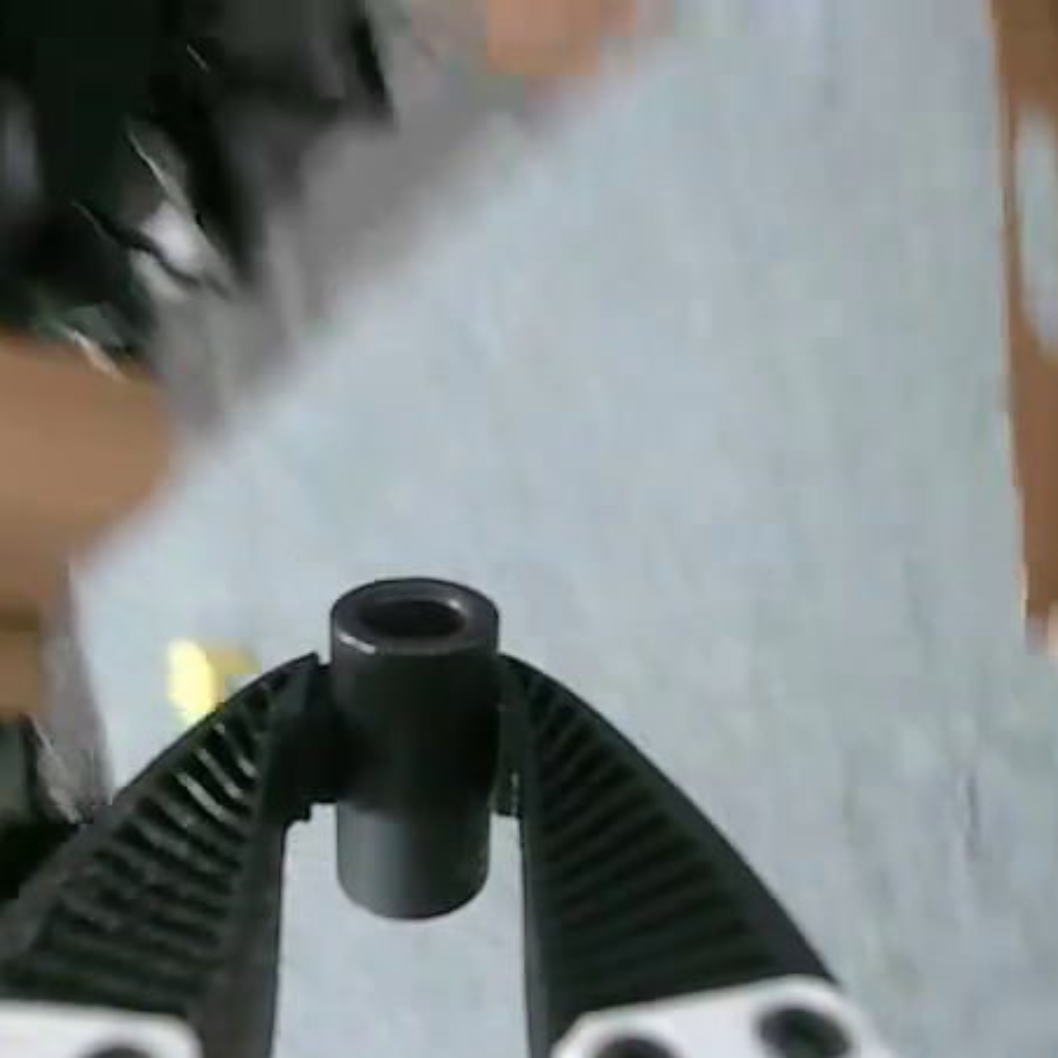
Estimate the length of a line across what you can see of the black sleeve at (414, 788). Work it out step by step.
Real size ~ 4.3 cm
Edges: (414, 579), (414, 918)
Size in the image = 918 - 579 = 339 px
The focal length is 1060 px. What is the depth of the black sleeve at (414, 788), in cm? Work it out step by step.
Depth = focal length * real size / size in the image = 1060 * 4.3 / 339 = 13.4 cm
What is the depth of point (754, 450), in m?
0.32
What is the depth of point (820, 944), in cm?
30.4
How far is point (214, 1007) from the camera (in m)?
0.08
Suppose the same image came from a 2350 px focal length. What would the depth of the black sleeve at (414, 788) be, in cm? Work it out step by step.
Depth = focal length * real size / size in the image = 2350 * 4.3 / 339 = 29.8 cm
